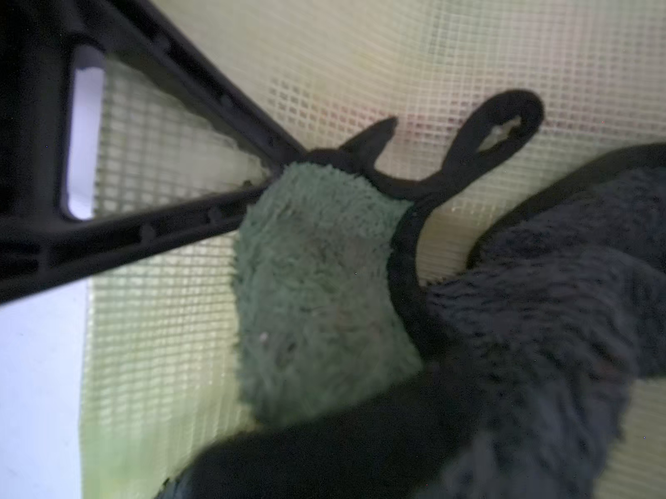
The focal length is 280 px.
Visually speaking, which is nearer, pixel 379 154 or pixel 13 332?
pixel 379 154

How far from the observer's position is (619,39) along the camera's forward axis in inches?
3.41

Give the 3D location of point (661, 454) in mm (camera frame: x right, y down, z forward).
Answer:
(99, 57, 82)

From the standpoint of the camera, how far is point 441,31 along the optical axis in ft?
0.316

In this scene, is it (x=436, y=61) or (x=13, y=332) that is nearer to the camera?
(x=436, y=61)

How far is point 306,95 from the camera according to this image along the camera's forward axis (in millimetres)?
91

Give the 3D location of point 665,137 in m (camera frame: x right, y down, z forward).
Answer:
(0.104, -0.033, 0.085)

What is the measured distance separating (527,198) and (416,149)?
0.127 ft

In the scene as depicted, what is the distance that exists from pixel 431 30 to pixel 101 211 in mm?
113

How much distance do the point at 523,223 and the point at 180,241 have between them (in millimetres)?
99

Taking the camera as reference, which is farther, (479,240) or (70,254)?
(479,240)

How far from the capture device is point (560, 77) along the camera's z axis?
8.9 cm

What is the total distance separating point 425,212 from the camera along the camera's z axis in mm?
90

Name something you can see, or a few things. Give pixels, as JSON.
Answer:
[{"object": "grey-green cloth", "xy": [320, 281]}]

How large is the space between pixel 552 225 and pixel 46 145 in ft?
0.423

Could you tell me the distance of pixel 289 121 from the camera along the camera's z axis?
89 mm

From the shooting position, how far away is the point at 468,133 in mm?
90

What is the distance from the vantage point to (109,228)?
6.7cm
